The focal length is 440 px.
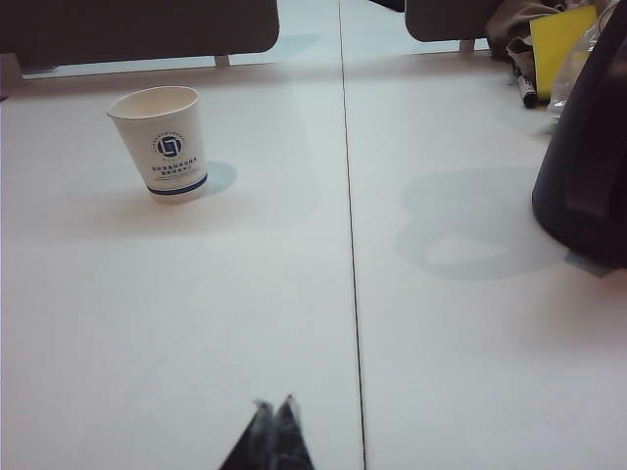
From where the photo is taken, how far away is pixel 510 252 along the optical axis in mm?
319

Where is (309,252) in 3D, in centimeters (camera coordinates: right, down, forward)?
(-0.8, 1.4, 33.3)

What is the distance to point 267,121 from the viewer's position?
54.3 cm

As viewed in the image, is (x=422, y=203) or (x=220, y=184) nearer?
(x=422, y=203)

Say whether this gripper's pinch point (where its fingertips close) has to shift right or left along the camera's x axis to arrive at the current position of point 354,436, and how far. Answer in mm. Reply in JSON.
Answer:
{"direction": "right", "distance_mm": 26}

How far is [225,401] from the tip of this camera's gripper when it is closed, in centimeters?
15.5

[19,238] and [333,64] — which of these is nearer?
[19,238]

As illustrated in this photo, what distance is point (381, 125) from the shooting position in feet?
1.68

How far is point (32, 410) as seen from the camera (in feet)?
0.78

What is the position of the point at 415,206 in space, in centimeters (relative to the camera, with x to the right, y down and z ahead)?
(8.1, -2.3, 37.5)

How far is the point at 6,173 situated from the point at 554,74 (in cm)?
61.3

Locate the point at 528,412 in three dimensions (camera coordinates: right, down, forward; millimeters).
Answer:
(103, 88, 220)

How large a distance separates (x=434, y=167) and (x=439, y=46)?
1.415 feet

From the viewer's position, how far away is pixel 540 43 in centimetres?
52.4

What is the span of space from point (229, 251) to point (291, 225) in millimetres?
55

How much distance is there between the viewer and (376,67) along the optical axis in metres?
0.69

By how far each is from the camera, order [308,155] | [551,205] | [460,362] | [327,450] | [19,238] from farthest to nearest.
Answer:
[308,155]
[19,238]
[551,205]
[460,362]
[327,450]

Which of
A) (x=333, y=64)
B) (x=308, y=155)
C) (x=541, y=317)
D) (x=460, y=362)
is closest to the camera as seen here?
(x=460, y=362)

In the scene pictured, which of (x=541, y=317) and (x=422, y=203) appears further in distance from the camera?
(x=422, y=203)

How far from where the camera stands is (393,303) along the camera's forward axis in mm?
286

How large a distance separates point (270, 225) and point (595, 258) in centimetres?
23.7

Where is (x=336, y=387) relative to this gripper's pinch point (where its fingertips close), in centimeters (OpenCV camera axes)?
(1.8, 4.5, 14.3)

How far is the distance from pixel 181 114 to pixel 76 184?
16.7 cm

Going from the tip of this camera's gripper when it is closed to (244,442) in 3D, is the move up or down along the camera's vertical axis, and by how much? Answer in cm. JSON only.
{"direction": "down", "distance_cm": 6.4}

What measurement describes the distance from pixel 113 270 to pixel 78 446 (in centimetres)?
13.9

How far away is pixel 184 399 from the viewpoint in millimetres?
239

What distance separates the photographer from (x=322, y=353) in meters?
0.26
